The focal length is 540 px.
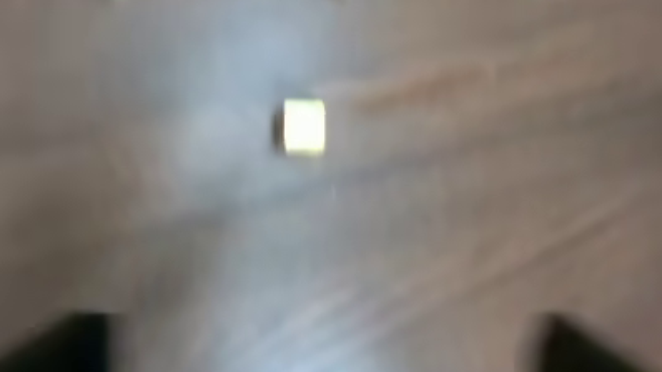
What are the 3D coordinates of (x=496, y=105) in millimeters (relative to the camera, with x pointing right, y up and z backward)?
(141, 69, -465)

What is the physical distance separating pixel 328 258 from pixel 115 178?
0.564 feet

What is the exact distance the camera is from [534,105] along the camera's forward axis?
476mm

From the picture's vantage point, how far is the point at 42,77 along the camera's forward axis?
0.365 meters

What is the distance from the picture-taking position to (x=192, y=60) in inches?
15.46

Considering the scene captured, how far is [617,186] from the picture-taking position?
1.652 feet

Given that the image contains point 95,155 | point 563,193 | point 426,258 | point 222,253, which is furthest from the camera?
point 563,193

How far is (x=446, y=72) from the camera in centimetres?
45.1

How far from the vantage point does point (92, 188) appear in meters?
0.378

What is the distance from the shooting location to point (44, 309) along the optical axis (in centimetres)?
37.4

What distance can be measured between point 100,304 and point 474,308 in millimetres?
298

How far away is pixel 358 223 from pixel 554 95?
21.1cm

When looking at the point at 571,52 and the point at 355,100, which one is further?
the point at 571,52

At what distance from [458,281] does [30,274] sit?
329 mm

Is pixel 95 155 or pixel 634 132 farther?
pixel 634 132

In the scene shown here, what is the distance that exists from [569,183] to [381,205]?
0.583ft

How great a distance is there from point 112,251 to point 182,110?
11.4cm

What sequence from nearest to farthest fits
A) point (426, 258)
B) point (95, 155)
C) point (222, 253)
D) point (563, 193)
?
1. point (95, 155)
2. point (222, 253)
3. point (426, 258)
4. point (563, 193)

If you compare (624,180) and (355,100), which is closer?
(355,100)

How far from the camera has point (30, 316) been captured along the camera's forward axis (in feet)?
1.220

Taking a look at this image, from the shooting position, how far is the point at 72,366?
0.262 ft

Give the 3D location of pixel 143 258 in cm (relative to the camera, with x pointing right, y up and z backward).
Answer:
(-13.6, -5.2, -39.1)

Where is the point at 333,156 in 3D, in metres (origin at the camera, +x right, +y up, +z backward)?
(0.001, 0.023, -0.427)
